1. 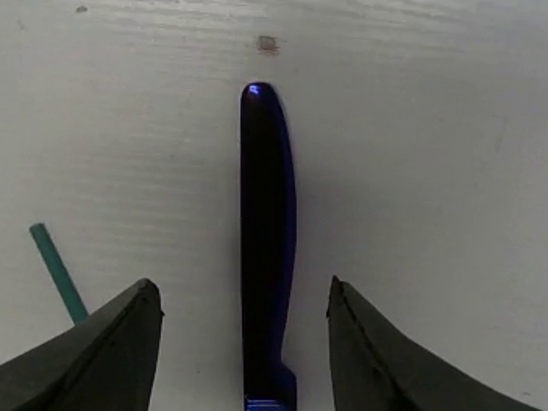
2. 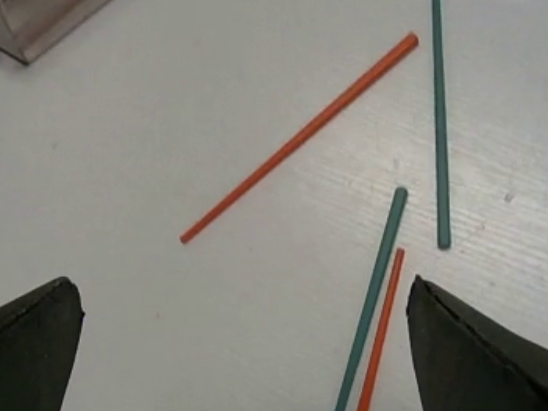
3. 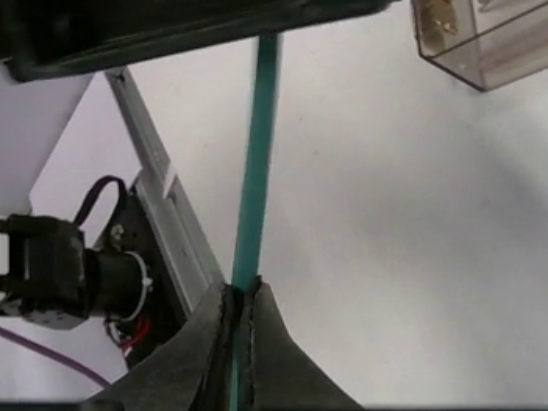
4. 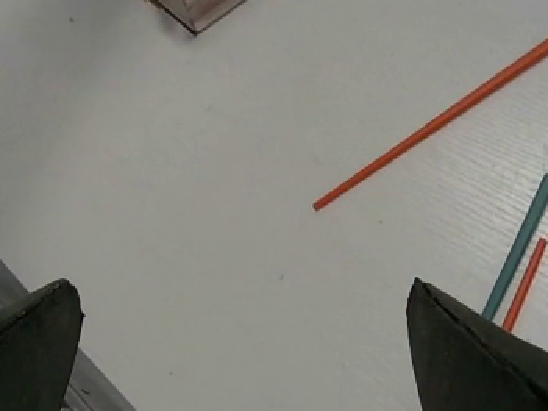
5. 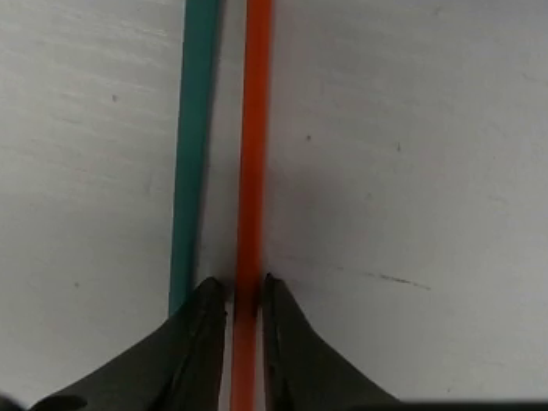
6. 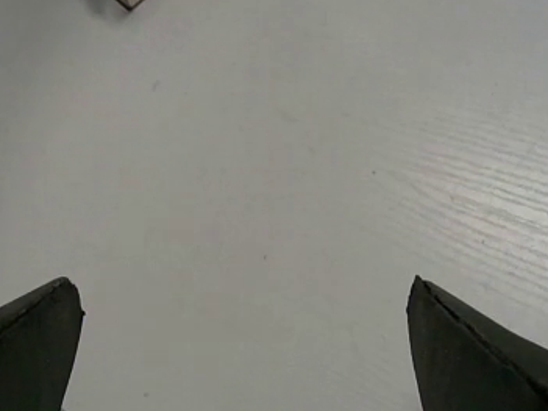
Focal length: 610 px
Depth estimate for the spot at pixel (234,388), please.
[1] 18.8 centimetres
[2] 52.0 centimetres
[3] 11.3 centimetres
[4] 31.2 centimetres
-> [4] 31.2 centimetres
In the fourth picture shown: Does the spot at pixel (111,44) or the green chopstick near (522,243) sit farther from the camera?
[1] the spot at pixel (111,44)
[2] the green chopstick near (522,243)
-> [1] the spot at pixel (111,44)
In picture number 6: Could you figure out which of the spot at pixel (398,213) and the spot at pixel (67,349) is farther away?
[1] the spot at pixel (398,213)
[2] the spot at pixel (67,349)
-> [1] the spot at pixel (398,213)
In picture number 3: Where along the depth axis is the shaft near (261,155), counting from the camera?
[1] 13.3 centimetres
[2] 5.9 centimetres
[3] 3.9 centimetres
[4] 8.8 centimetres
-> [1] 13.3 centimetres
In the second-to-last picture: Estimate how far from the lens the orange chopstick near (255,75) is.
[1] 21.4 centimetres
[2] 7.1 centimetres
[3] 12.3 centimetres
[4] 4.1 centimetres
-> [3] 12.3 centimetres
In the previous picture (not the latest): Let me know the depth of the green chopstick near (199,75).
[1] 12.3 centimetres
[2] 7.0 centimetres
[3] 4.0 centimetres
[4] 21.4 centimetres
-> [1] 12.3 centimetres
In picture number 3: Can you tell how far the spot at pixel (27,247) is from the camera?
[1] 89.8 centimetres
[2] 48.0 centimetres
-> [2] 48.0 centimetres
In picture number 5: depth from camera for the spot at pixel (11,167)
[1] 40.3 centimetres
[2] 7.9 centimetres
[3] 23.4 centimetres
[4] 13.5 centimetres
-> [4] 13.5 centimetres
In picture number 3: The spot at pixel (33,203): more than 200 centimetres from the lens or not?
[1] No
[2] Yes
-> [1] No
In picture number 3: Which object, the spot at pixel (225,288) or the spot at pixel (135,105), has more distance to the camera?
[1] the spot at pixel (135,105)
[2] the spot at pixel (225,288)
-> [1] the spot at pixel (135,105)
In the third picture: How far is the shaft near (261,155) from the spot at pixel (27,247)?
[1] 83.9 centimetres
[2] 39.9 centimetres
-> [2] 39.9 centimetres
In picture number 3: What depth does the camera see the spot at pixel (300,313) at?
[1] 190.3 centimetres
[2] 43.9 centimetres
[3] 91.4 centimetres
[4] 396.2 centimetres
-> [2] 43.9 centimetres
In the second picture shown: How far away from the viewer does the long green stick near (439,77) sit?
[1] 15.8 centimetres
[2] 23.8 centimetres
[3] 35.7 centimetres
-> [3] 35.7 centimetres
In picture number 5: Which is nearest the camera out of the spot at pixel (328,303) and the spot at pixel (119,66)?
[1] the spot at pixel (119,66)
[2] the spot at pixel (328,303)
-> [1] the spot at pixel (119,66)
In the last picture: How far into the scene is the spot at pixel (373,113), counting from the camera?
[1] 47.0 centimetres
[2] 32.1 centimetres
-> [2] 32.1 centimetres
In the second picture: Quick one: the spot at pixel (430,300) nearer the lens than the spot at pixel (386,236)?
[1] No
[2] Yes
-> [2] Yes
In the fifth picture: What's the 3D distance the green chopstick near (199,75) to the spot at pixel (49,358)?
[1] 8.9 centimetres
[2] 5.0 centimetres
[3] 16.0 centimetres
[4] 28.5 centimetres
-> [1] 8.9 centimetres
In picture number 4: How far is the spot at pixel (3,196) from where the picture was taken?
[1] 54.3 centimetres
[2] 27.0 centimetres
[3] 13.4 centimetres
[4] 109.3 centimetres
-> [1] 54.3 centimetres
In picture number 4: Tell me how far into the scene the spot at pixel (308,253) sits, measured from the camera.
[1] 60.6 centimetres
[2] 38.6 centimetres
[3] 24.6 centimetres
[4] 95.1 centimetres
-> [2] 38.6 centimetres
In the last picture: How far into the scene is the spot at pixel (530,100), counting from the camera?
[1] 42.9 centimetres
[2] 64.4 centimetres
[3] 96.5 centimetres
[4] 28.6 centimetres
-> [4] 28.6 centimetres
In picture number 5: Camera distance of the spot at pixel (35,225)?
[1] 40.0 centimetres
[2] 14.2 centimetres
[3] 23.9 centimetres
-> [2] 14.2 centimetres
